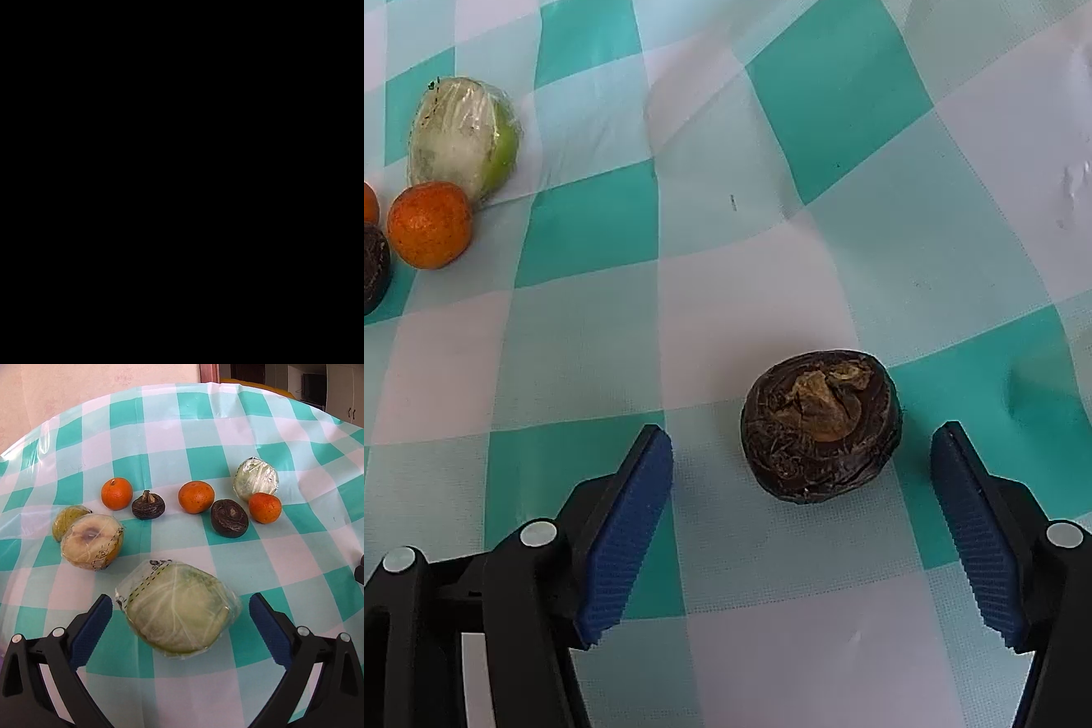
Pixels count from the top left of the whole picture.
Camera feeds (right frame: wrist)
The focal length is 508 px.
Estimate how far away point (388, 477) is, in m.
0.119
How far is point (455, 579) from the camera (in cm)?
6.6
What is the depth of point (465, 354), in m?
0.147
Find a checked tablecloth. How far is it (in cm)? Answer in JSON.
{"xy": [856, 93], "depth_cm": 13.2}
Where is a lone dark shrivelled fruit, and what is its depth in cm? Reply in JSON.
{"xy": [821, 424], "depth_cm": 11.0}
